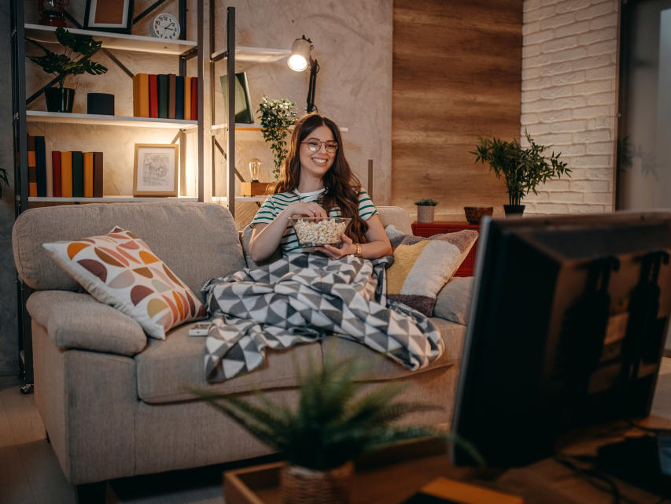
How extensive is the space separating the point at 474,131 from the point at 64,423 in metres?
3.47

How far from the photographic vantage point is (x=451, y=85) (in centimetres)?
442

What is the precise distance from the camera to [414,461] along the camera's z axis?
3.78 feet

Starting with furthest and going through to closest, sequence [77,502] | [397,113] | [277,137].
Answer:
[397,113] > [277,137] > [77,502]

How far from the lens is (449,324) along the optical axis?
2318 millimetres

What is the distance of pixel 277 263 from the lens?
2406 mm

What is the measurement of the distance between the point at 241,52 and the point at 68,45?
0.89 metres

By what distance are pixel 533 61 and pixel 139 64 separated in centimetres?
266

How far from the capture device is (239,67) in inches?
147

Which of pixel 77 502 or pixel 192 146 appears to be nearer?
pixel 77 502

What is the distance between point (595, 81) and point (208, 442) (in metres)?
3.37

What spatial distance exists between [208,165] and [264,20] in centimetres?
90

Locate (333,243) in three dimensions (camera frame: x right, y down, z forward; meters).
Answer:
(-0.01, -0.03, 2.34)

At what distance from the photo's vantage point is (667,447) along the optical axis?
3.43 ft

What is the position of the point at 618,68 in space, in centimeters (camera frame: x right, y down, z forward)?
(171, -111, 401)

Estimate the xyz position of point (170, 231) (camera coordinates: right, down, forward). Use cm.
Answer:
(-63, -8, 248)

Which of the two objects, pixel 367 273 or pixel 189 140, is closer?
pixel 367 273

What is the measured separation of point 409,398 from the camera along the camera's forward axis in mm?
2220

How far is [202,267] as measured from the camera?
8.18 feet

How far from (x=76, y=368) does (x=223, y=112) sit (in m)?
2.18

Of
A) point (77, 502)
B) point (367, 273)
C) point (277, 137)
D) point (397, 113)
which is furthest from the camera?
point (397, 113)

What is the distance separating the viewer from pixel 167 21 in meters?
3.37

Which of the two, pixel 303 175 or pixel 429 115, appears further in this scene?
pixel 429 115
